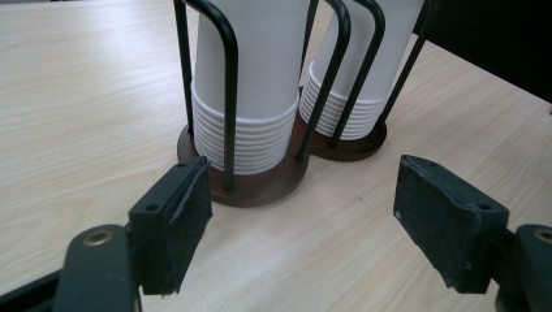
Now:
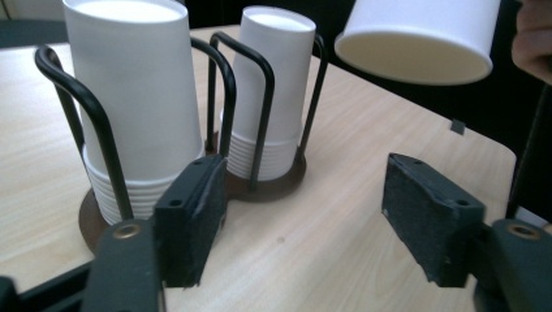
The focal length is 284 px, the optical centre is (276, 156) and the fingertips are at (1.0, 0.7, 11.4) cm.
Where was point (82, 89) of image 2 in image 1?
[219, 13]
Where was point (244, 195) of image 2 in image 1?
[324, 151]
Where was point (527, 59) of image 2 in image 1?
out of view
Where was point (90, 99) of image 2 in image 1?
[226, 25]
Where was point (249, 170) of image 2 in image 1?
[333, 128]
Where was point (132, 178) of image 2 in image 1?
[239, 115]
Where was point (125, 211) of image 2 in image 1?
[228, 148]
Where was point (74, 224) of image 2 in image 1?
[172, 156]
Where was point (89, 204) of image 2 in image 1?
[185, 140]
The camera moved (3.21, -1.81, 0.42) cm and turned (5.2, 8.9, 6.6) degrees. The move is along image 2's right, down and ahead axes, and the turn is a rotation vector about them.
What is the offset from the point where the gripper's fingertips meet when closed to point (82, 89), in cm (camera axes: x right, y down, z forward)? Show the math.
Match in image 1: (219, 13)
Lens distortion: small
Without the rotation = (219, 13) rotated by (-5.2, -8.9, -6.6) degrees = (160, 48)
Parallax in x = 160 - 82 = 78 px
Pixels from centre = 160 - 276 = -116 px
Depth = (focal length * move right - pixels from centre * move ahead) / parallax = (284 * 3.21 - (-116) * 0.42) / 78 = (911.64 - (-48.72)) / 78 = 960.36 / 78 = 12.3 cm
Right of the camera = (x - centre x) * depth / focal length = (82 - 276) * 12.3 / 284 = -8.4 cm
Down from the camera = (y - centre y) * depth / focal length = (89 - 156) * 12.3 / 284 = -2.9 cm
Offset = (right, down, depth) - fingertips = (-8.4, -2.9, 12.3) - (1.0, 0.7, 11.4) = (-9.4, -3.6, 0.9) cm
Would closing now pinch that exact spot? no
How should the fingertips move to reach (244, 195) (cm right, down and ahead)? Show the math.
Match in image 1: (324, 151)
Lens distortion: small
Without the rotation = (324, 151) rotated by (-5.2, -8.9, -6.6) degrees = (280, 174)
Parallax in x = 280 - 244 = 36 px
Pixels from centre = 280 - 276 = 4 px
Depth = (focal length * move right - pixels from centre * move ahead) / parallax = (284 * 3.21 - 4 * 0.42) / 36 = (911.64 - 1.68) / 36 = 909.96 / 36 = 25.3 cm
Right of the camera = (x - centre x) * depth / focal length = (244 - 276) * 25.3 / 284 = -2.9 cm
Down from the camera = (y - centre y) * depth / focal length = (195 - 156) * 25.3 / 284 = 3.5 cm
Offset = (right, down, depth) - fingertips = (-2.9, 3.5, 25.3) - (1.0, 0.7, 11.4) = (-3.9, 2.8, 13.9) cm
Would closing now pinch that exact spot? no
